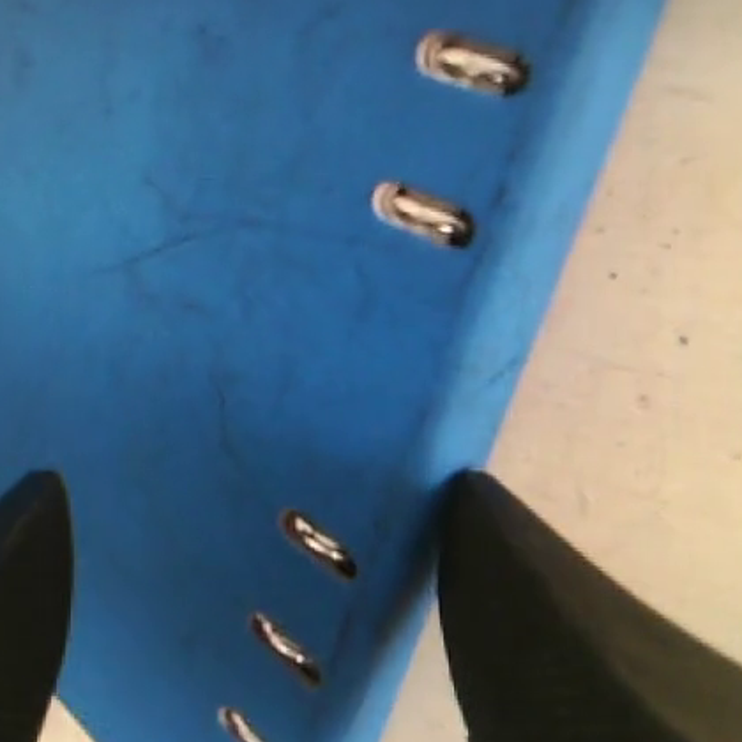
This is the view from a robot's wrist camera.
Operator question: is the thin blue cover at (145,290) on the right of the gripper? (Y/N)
N
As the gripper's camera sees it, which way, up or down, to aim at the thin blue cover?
Up
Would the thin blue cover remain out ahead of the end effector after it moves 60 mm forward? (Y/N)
N
